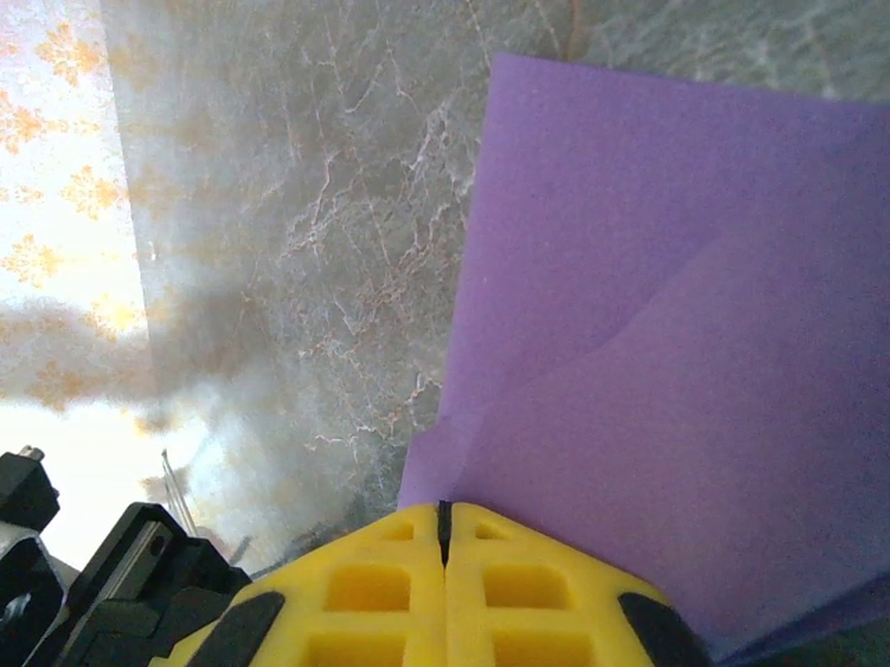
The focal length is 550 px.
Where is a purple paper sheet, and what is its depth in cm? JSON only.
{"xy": [665, 392], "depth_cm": 5.9}
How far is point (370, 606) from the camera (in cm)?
7.4
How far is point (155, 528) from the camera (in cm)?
17.7
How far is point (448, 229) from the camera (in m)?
0.09
